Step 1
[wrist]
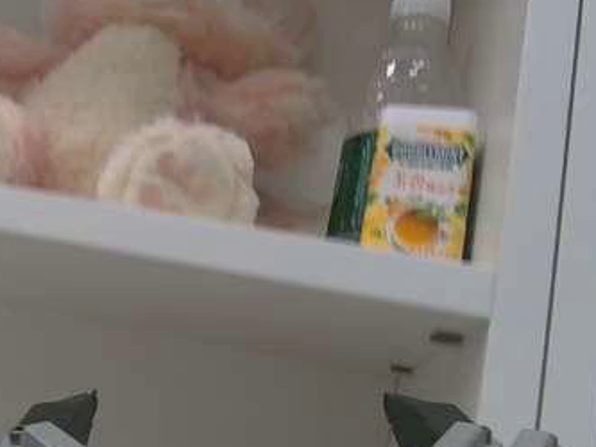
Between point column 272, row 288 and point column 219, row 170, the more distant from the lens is point column 219, row 170.
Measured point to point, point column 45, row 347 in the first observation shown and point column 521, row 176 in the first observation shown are 351mm apart.
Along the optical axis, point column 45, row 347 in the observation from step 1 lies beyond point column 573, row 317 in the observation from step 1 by 232mm.
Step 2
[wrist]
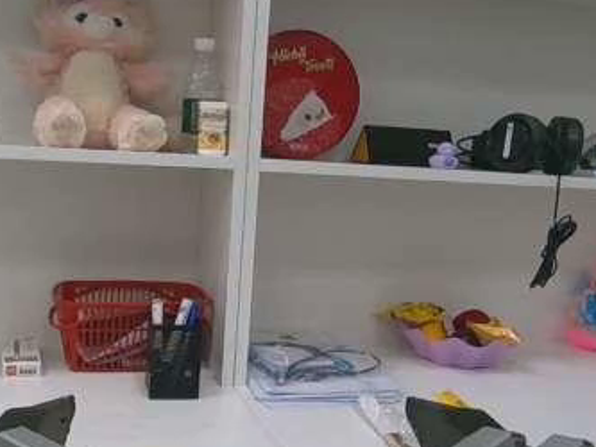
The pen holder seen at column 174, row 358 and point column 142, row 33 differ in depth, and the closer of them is the pen holder seen at column 174, row 358.
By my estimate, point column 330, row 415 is 965mm from the camera.
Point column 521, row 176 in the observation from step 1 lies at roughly 258mm from the camera.
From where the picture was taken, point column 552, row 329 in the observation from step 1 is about 242mm away.
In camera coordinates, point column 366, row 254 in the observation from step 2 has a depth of 1359mm.
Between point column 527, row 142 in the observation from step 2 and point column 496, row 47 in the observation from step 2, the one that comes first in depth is point column 527, row 142 in the observation from step 2.
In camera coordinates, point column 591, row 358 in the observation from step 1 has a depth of 240mm.
